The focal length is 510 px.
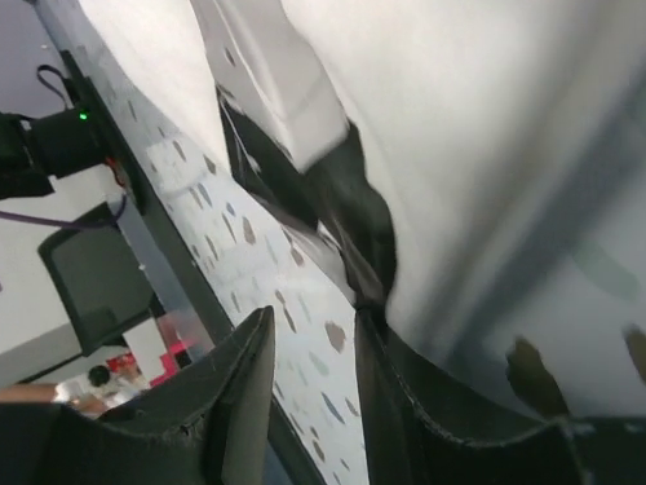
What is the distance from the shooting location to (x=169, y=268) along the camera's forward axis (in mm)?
552

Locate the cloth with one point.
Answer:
(490, 96)

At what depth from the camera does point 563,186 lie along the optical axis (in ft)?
0.248

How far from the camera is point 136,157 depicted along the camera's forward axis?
1.520 feet

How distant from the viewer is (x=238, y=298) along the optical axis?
1.085 ft

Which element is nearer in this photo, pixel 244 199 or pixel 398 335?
pixel 398 335

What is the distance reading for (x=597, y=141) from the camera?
0.068 m

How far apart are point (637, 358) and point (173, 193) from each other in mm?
339

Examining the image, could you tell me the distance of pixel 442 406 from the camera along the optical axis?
8.0 cm

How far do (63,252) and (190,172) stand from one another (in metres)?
1.520

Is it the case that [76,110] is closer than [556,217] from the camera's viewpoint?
No

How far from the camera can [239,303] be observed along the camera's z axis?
1.092 ft

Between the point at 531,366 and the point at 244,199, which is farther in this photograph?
the point at 244,199

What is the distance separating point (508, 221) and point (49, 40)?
2.594ft

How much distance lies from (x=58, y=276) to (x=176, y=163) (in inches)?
58.73

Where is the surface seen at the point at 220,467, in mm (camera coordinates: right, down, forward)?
(-15, 32, 70)

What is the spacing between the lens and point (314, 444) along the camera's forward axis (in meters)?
0.319

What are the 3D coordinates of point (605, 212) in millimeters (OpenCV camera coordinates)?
(40, -4, 71)
